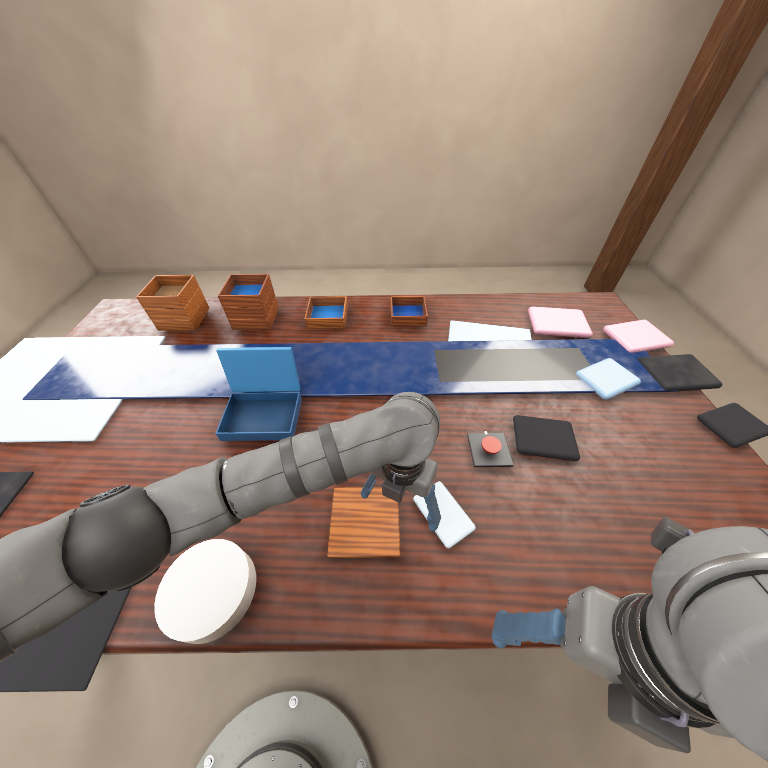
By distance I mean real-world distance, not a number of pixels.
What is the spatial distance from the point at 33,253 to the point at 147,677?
2863 millimetres

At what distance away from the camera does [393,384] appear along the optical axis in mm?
908

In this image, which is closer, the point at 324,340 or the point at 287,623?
the point at 287,623

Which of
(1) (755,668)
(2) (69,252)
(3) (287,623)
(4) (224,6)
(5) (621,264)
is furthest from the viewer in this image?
(2) (69,252)

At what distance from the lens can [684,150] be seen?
1.842 metres

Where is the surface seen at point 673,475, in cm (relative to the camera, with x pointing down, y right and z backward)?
(20.5, 64.8, -73.2)

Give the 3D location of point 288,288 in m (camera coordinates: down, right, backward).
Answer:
(-0.772, -0.772, -2.647)

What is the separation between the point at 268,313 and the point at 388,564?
832 millimetres

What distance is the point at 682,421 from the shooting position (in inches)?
32.72

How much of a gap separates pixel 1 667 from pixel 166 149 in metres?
2.772

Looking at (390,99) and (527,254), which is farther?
(527,254)

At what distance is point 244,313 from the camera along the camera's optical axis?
1.051 meters

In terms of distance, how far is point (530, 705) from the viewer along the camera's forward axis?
3.326 feet

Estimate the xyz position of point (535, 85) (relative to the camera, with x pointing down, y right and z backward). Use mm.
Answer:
(-1810, 919, -1984)

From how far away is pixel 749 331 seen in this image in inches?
81.19

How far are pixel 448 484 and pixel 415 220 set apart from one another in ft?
7.780

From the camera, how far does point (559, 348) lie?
100.3cm

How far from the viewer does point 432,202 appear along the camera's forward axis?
2462 mm

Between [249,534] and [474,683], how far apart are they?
94.9 centimetres

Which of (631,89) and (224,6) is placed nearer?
(224,6)

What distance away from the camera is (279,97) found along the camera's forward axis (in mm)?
2013

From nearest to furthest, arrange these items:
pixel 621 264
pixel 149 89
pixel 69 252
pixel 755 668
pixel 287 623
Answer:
1. pixel 755 668
2. pixel 287 623
3. pixel 149 89
4. pixel 621 264
5. pixel 69 252

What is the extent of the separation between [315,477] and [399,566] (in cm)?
35.0
